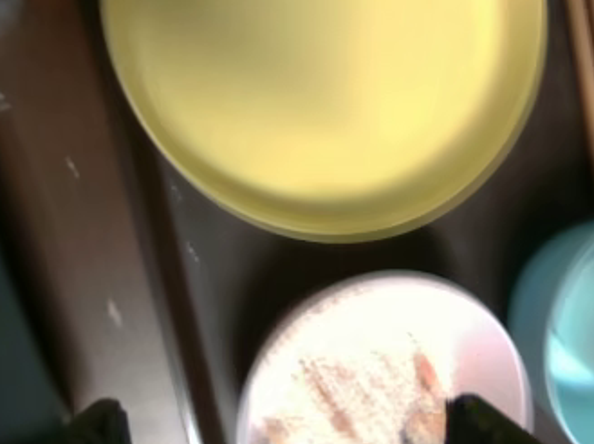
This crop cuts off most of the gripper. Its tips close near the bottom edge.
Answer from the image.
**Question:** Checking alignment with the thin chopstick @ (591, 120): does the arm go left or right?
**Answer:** right

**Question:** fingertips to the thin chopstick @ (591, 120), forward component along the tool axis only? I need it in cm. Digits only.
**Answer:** 20.7

